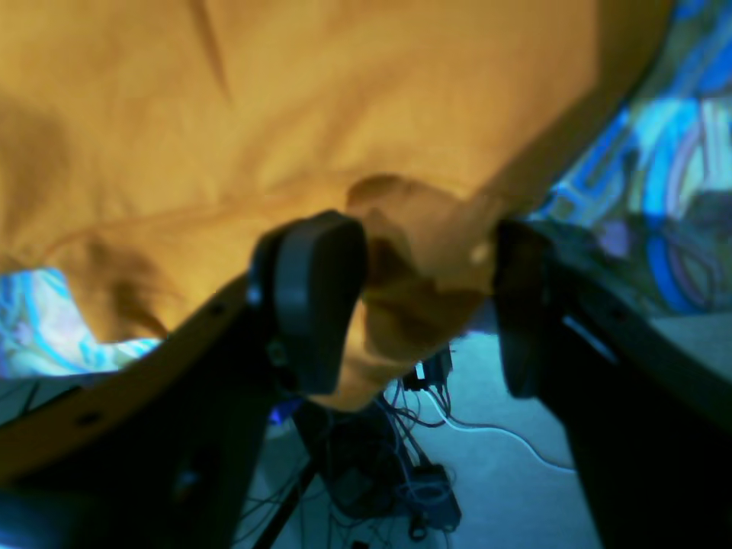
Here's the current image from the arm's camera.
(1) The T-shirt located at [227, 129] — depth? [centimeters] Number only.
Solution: 13.8
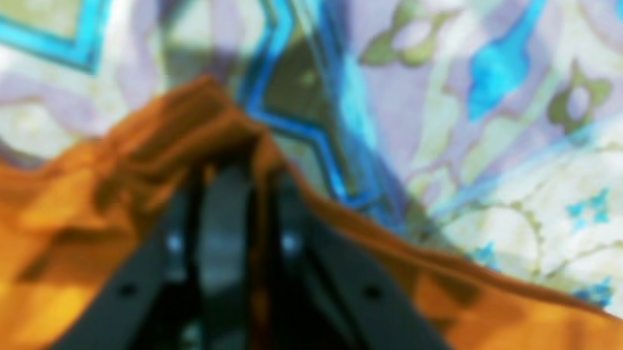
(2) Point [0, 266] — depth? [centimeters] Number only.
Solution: 9.8
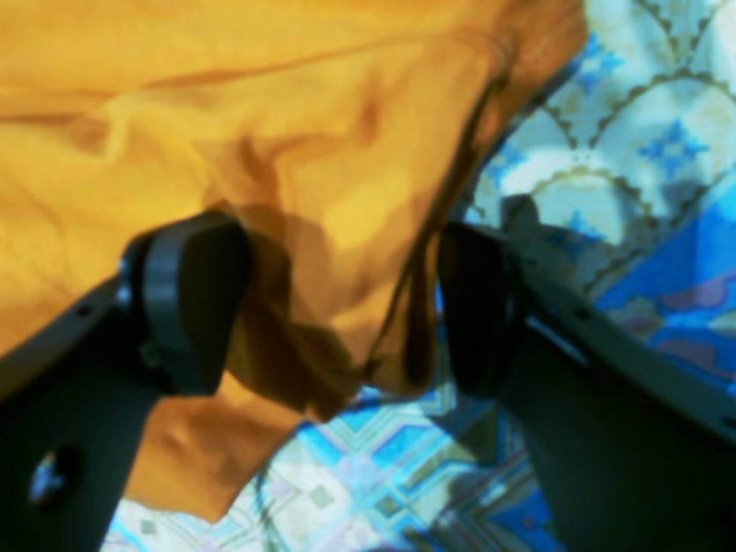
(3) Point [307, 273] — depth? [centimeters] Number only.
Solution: 9.2
